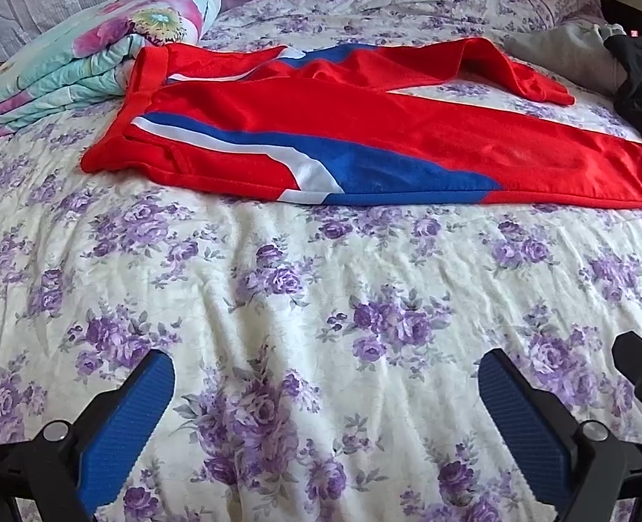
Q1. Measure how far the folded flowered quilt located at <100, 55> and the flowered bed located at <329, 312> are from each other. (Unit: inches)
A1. ~19.6 inches

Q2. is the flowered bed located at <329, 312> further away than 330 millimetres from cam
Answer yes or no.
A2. no

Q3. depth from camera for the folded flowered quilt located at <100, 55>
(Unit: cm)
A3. ~40.1 centimetres

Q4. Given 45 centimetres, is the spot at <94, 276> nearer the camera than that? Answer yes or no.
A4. yes

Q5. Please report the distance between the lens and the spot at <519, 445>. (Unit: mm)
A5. ~77 millimetres

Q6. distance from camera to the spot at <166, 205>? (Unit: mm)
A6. ~256 millimetres

